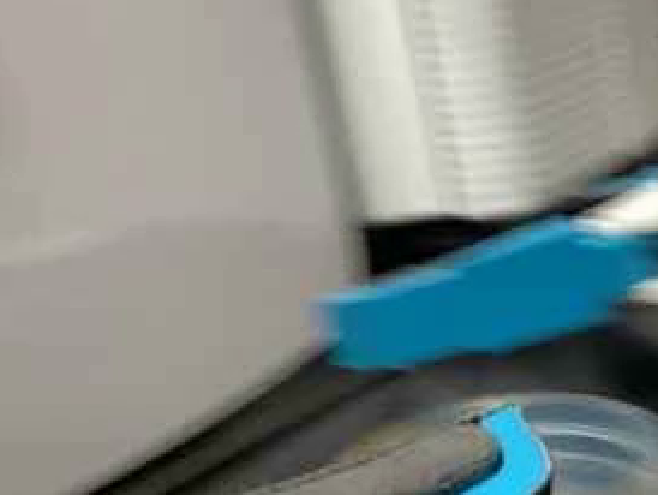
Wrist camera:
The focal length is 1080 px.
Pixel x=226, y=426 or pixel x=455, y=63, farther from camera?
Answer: pixel x=455, y=63
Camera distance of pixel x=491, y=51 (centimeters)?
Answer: ~46 centimetres
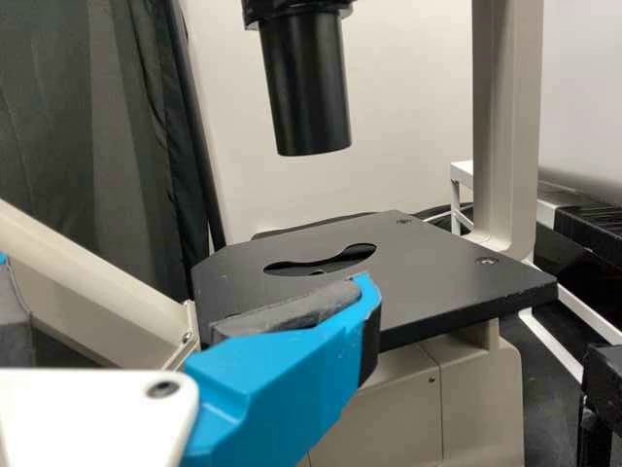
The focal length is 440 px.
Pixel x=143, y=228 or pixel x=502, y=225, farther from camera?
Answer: pixel x=143, y=228
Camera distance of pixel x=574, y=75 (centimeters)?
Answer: ~36 centimetres
